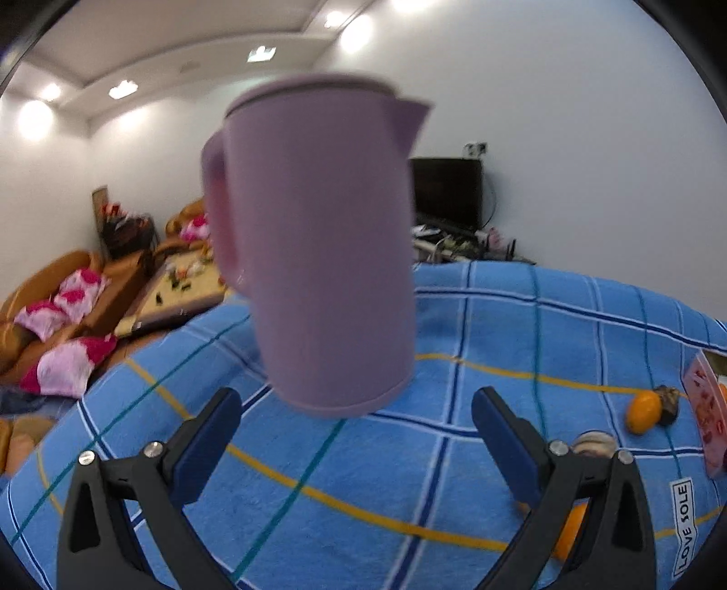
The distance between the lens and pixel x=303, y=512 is 13.2 cm.
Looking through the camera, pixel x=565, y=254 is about 112.8 cm away.
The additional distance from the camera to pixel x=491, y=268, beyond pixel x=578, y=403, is 11.1 cm.
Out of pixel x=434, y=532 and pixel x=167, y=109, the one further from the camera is pixel x=167, y=109.
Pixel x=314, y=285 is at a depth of 15.9 cm.
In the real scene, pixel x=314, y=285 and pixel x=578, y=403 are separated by 23.7 cm, point to point.
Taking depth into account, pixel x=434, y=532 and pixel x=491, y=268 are 26.5 cm apart.
